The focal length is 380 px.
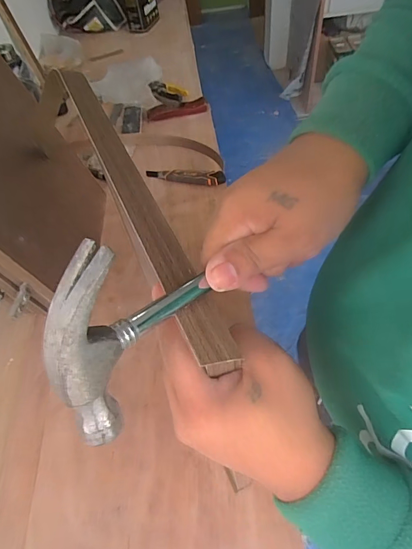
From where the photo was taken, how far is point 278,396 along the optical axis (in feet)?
0.71

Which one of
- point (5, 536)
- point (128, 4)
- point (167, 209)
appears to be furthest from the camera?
point (128, 4)

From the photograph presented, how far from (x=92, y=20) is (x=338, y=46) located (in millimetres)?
1277

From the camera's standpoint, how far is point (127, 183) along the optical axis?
0.994 ft

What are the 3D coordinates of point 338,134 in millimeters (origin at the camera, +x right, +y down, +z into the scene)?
(79, -83, 226)

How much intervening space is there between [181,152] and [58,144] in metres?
0.35

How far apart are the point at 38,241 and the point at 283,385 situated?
0.59m

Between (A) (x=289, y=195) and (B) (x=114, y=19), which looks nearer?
(A) (x=289, y=195)

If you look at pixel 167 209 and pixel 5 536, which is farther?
pixel 167 209

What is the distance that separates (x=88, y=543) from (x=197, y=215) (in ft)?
2.20

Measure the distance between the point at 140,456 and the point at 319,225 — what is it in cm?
53.9

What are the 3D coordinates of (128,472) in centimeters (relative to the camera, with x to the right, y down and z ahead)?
(-12.4, 31.4, 60.1)

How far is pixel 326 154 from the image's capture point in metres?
0.22

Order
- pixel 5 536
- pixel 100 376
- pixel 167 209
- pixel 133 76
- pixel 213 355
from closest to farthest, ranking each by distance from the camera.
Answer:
1. pixel 100 376
2. pixel 213 355
3. pixel 5 536
4. pixel 167 209
5. pixel 133 76

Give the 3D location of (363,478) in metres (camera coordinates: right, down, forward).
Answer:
(0.089, 0.116, 0.216)

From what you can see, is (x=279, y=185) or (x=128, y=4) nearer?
(x=279, y=185)

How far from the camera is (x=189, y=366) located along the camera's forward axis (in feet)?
0.71

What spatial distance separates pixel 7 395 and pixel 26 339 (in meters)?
0.11

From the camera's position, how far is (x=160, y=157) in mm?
1074

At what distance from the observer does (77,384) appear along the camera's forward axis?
0.18 meters

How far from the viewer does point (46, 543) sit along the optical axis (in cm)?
55.4

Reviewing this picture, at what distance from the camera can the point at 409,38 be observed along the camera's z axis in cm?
23.3

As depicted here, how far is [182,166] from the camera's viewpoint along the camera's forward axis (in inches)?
40.88
